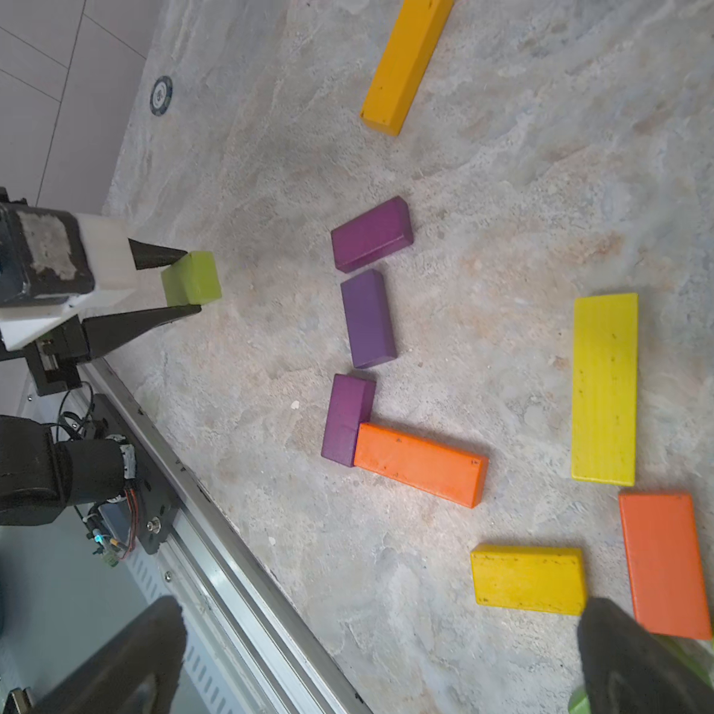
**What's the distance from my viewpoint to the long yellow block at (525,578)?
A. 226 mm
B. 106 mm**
A

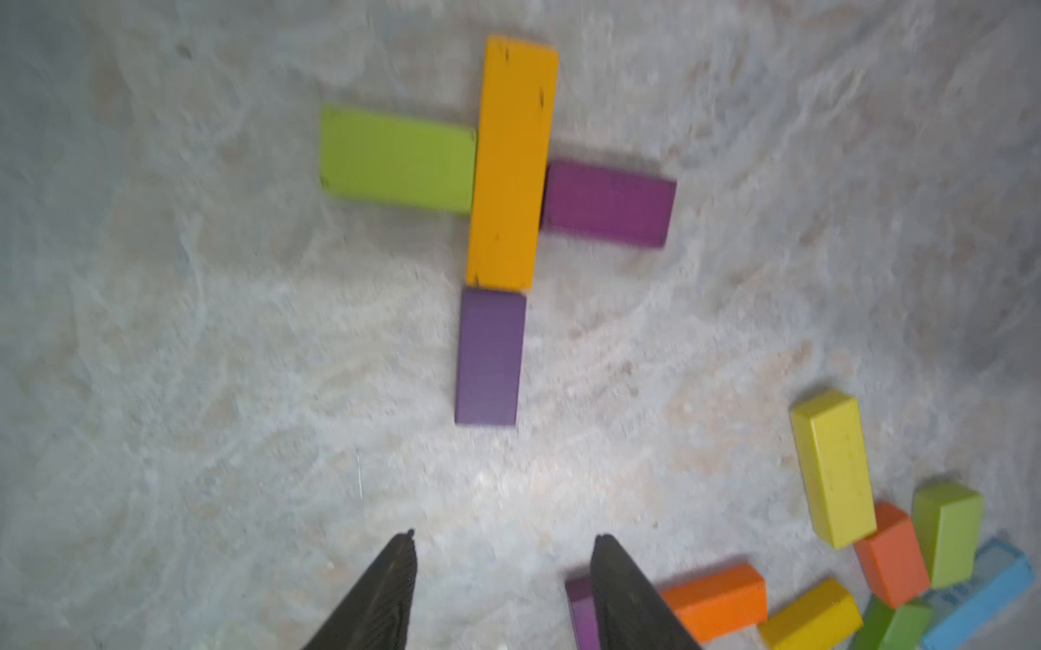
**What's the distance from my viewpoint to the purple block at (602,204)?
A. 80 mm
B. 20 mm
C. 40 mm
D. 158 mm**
D

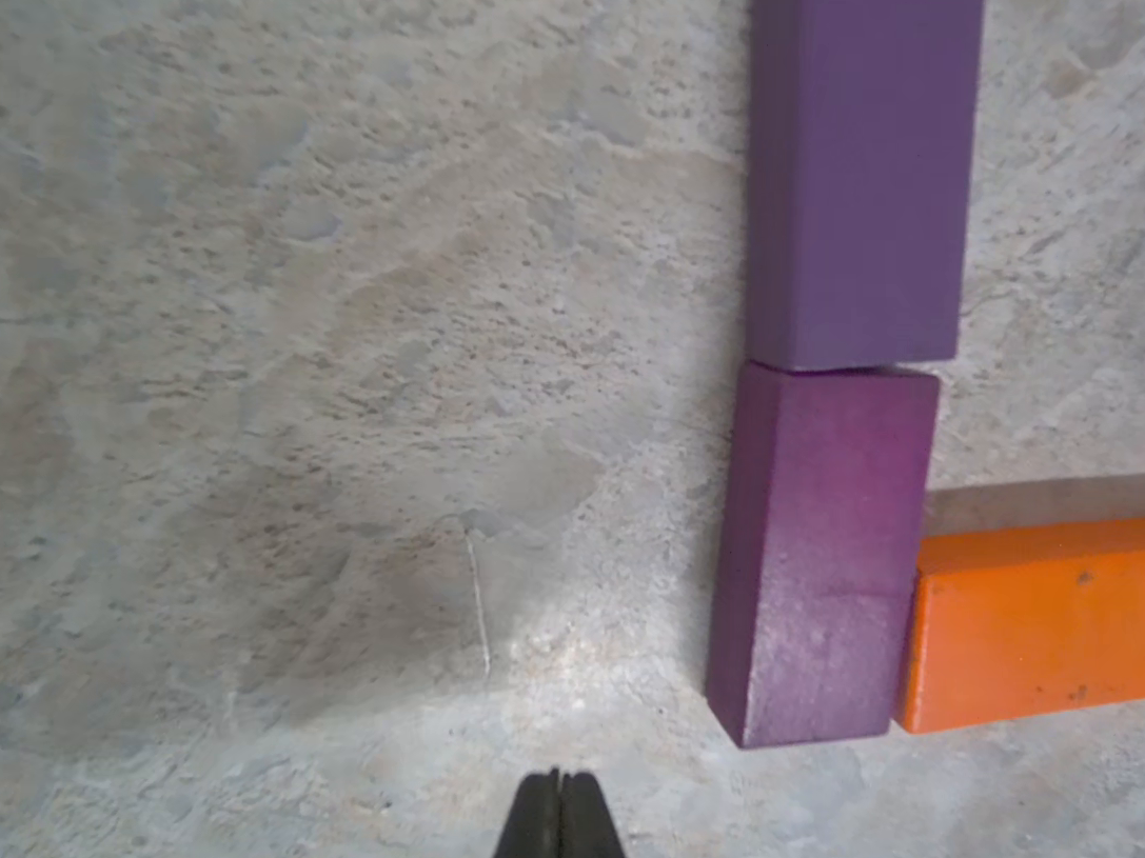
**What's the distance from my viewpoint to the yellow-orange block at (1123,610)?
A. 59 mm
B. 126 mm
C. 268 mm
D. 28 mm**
B

